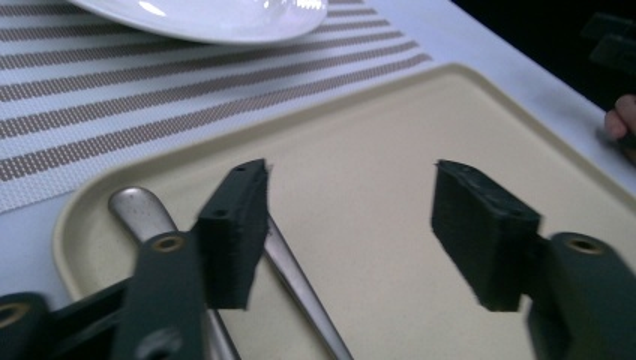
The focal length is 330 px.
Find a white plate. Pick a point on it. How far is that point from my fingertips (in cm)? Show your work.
Where the fingertips would meet: pixel (346, 185), depth ≈ 11.2 cm
White plate: pixel (228, 21), depth ≈ 25.1 cm
Ahead = object depth - fingertip depth = 25.1 - 11.2 = 13.9 cm
Right of the fingertips ≈ -7.9 cm
Down from the fingertips ≈ -12.5 cm
Distance = √(ahead² + right² + down²) = √(13.9² + (-7.9)² + (-12.5)²) = 20.3 cm
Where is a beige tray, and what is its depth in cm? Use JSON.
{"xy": [354, 149], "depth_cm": 21.4}
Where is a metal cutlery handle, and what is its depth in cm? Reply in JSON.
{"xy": [135, 206], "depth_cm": 13.4}
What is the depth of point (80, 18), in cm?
20.1
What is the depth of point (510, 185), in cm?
25.5
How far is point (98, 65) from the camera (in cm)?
18.4
